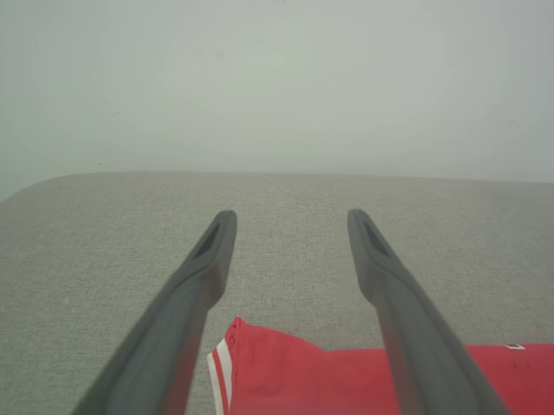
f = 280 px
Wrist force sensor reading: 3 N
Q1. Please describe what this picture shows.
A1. The picture shows two dark gripper fingers above a grey surface, with a red piece of fabric bearing white stripes lying on it and a pale wall behind.

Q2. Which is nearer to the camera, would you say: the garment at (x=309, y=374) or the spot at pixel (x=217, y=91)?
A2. garment at (x=309, y=374)

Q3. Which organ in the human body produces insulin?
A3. The pancreas

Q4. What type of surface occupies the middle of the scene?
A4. A plain grey, textured surface

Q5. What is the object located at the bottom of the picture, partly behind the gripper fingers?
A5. It is a red piece of fabric with white stripes near its left edge.

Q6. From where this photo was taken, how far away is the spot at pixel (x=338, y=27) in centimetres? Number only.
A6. 50

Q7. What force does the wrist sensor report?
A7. The wrist sensor reports a force of 3 N.

